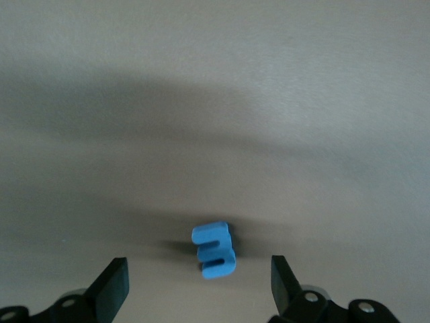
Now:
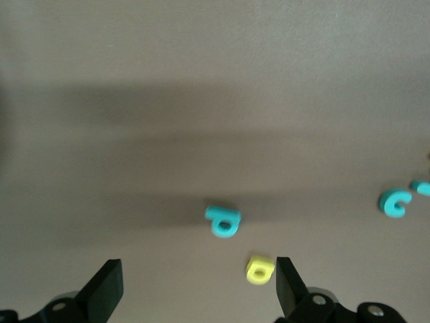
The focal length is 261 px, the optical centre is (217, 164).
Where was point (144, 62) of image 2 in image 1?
[96, 261]
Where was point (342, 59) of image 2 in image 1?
hidden
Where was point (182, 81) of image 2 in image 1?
[133, 284]
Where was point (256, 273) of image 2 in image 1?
out of view
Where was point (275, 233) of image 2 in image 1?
out of view
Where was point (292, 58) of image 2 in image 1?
[250, 284]
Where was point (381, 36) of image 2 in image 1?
[339, 280]
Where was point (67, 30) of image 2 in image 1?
[17, 219]
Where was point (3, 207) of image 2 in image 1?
out of view
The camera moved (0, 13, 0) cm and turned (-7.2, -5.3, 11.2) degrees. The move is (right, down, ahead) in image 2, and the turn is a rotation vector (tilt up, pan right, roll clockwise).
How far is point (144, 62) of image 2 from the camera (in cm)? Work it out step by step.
In image 1: (96, 261)
Lens distortion: small
Without the rotation = (96, 261) rotated by (7.2, 5.3, -11.2) degrees = (145, 240)
Shift in y = 240 − 62 = 178 px
Pixels from centre = 240 − 164 = 76 px
Depth = (focal length × move down − pixels from centre × move ahead) / shift = (261 × 13 − 76 × 0) / 178 = (3393 − 0) / 178 = 3393 / 178 = 19.1 cm
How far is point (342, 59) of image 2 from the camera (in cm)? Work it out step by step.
In image 1: hidden, so can't triangulate
Estimated depth ≈ 18.8 cm
